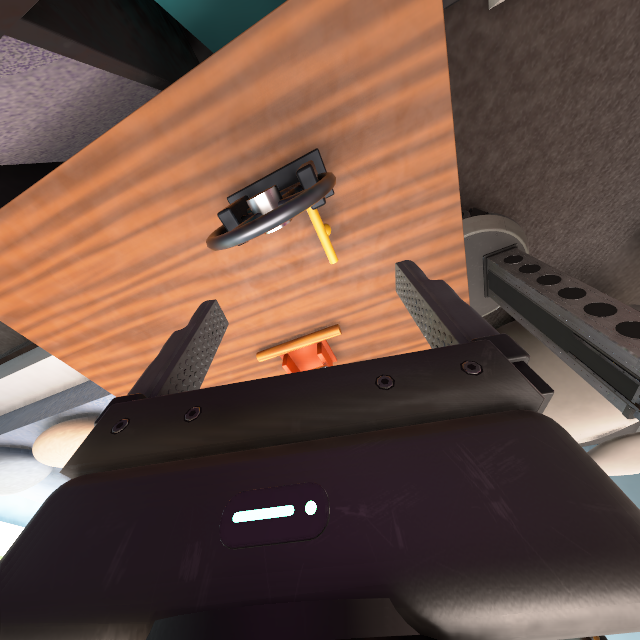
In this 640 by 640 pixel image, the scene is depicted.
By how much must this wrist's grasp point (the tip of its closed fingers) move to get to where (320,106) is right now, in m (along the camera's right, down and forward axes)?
(0.009, -0.288, 0.190)

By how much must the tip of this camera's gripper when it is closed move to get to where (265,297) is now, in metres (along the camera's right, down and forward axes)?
(-0.111, -0.033, 0.373)

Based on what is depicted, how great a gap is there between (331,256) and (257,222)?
0.201 metres

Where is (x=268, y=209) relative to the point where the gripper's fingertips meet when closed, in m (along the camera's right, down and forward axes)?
(-0.055, -0.120, 0.143)

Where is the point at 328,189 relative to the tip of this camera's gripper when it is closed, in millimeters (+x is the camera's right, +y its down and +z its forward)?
(18, -126, 110)

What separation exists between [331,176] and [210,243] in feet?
0.519

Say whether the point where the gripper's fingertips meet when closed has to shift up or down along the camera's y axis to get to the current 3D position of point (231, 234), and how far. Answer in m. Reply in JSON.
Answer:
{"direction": "up", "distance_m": 0.072}

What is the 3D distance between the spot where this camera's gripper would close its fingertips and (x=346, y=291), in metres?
0.375

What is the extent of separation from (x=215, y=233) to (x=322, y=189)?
0.159m

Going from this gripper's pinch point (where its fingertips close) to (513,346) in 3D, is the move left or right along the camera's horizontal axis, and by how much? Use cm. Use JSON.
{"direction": "right", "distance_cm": 6.8}

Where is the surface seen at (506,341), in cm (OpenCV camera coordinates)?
(5.9, 0.7, 7.6)

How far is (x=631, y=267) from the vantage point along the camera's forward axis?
1355 mm

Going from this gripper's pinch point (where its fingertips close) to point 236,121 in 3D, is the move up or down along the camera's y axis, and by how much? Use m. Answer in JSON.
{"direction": "up", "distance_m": 0.274}

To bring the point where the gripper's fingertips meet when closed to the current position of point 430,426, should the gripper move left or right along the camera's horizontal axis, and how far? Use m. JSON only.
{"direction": "right", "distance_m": 0.031}

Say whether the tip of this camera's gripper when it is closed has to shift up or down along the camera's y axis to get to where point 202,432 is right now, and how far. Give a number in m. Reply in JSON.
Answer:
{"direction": "down", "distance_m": 0.043}

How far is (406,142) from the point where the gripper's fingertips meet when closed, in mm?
362

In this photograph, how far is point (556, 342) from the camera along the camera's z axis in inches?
31.29

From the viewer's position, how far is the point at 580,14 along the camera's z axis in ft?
2.665

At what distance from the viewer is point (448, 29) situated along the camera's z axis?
0.829 m

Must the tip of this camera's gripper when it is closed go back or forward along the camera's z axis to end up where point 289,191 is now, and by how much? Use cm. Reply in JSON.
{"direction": "forward", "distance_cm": 18.9}
